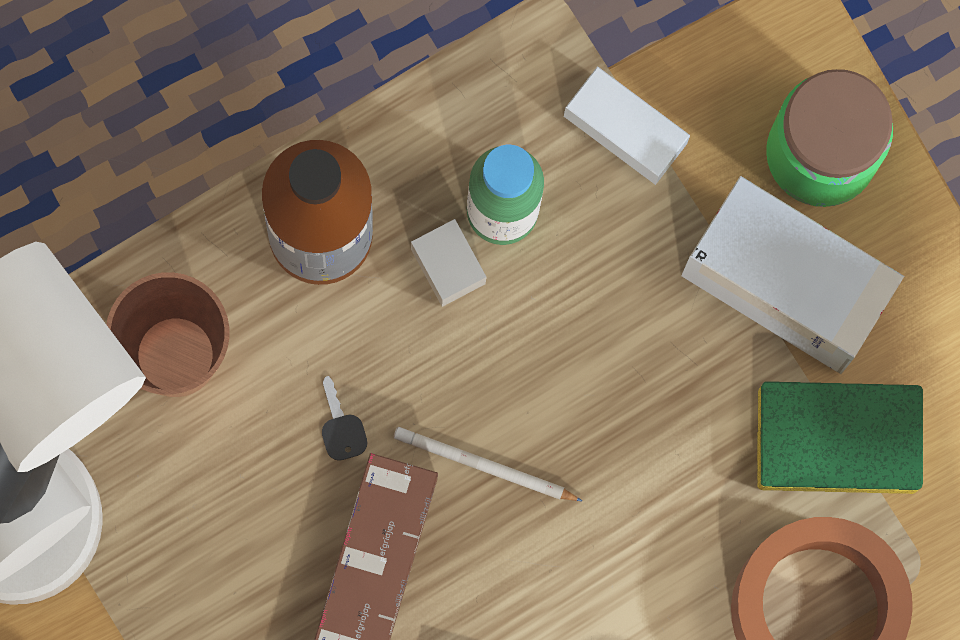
Give me the direct distance from the pen near (x=483, y=464) to the key near (x=342, y=429). Report lengths in m. Return JSON. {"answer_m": 0.09}
please estimate depth for the key near (x=342, y=429)
Report lengths in m. Return JSON. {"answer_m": 2.33}
Estimate the camera's range to the box near (x=791, y=275). Report lengths in m. Return JSON. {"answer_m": 2.28}
At what distance from the camera does the spot at pixel (x=799, y=437) appear (m)? Return JSON. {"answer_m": 2.31}
Using depth, how far is the box near (x=791, y=275) from the bottle near (x=318, y=211) (m)? Return JSON. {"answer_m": 0.30}
Can you tell if the bottle near (x=318, y=211) is more than 1 m away from the camera? Return JSON. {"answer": true}
Find the distance between the pen near (x=483, y=464) and the camera. Report lengths in m. Return JSON. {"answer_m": 2.32}
